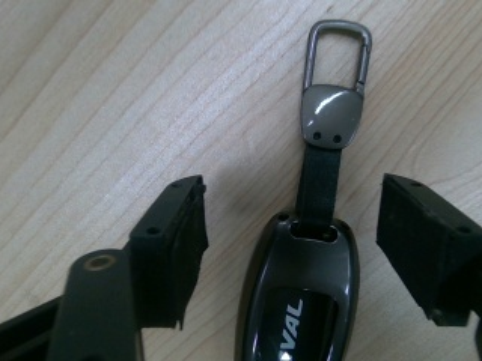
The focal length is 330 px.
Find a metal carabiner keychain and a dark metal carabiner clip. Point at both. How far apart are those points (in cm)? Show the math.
Metal carabiner keychain: at (297, 307), depth ≈ 11.5 cm
Dark metal carabiner clip: at (330, 101), depth ≈ 10.9 cm
Difference across the image ≈ 7.2 cm
Depth difference = 11.5 - 10.9 = 0.6 cm
Straight-line distance = √(difference across the image² + depth difference²) = √(7.2² + 0.6²) = 7.2 cm
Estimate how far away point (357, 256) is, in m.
0.113
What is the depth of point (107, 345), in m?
0.048
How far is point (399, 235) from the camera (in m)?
0.087
